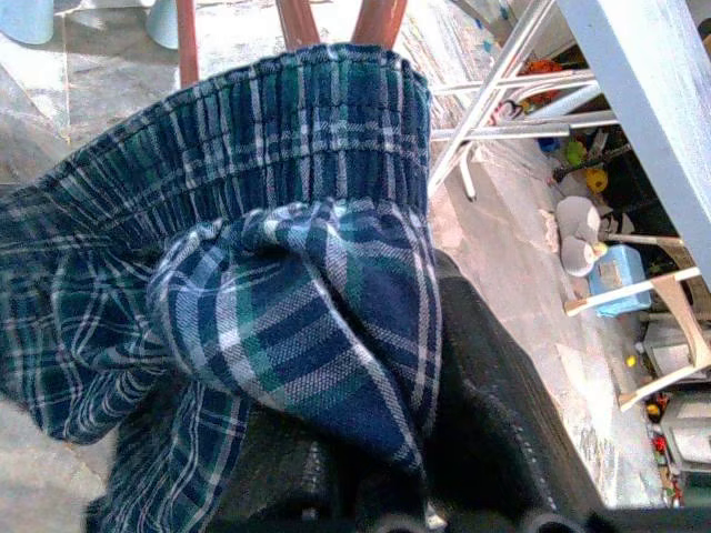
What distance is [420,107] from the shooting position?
83 mm

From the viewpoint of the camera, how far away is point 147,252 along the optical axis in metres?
0.108

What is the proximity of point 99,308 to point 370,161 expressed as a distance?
3.11 inches

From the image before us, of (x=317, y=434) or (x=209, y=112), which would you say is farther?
(x=209, y=112)

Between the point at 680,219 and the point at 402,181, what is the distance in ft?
2.426

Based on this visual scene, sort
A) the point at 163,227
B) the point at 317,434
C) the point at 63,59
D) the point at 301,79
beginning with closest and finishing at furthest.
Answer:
the point at 317,434 → the point at 301,79 → the point at 163,227 → the point at 63,59

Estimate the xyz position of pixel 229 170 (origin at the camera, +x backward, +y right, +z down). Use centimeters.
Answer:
(-8.8, -2.4, -1.7)

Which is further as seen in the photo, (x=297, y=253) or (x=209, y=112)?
(x=209, y=112)

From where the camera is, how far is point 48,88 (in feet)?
2.755

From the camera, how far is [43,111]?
82.6 centimetres

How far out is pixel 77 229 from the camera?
111 millimetres

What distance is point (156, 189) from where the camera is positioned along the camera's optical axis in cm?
9.8

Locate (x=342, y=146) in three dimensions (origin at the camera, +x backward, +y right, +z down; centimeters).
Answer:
(-8.0, -0.2, -2.0)

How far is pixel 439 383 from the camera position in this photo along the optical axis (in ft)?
0.199

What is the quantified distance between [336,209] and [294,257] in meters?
0.016

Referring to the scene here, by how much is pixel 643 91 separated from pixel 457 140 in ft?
1.341

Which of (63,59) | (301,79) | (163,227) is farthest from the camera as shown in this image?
(63,59)

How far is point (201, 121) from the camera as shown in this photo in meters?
0.088

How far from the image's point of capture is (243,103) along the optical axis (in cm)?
8.3

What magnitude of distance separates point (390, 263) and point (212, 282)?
0.027m

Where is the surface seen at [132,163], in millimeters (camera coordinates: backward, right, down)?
(-98, -48, -21)

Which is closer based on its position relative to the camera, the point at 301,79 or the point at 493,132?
the point at 301,79

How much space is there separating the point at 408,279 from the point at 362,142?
0.029 metres
